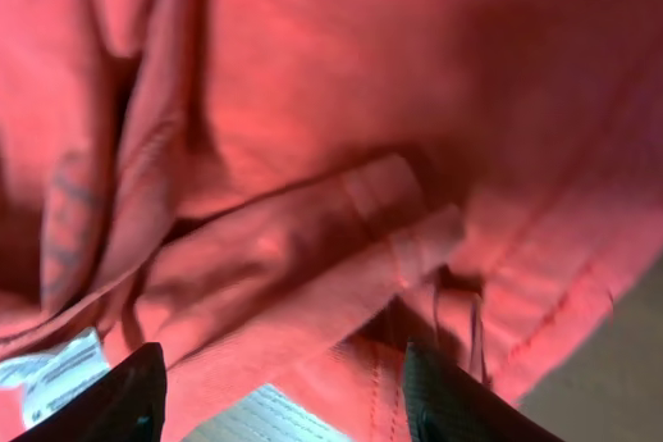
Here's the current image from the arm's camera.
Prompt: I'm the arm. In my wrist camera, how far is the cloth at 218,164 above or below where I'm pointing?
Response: Up 2.7 cm

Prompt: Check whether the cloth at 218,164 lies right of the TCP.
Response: No

